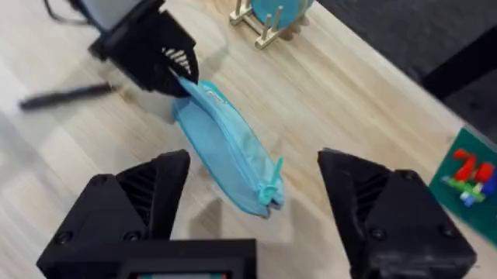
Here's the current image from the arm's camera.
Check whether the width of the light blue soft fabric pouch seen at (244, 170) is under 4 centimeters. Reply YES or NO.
NO
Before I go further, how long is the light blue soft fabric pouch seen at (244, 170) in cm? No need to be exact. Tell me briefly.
Somewhere around 20 centimeters.
